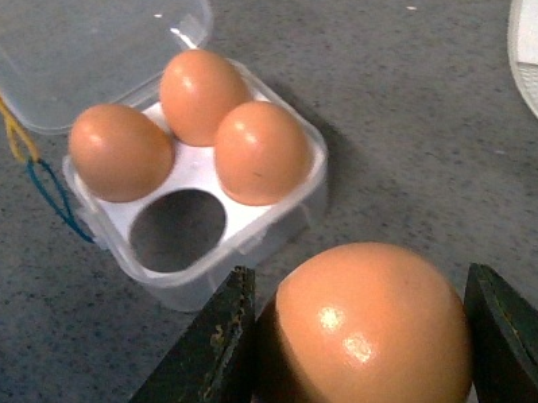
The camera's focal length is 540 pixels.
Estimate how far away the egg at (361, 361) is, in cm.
9.1
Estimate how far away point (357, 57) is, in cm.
32.4
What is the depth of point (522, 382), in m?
0.08
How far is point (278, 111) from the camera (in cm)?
22.7
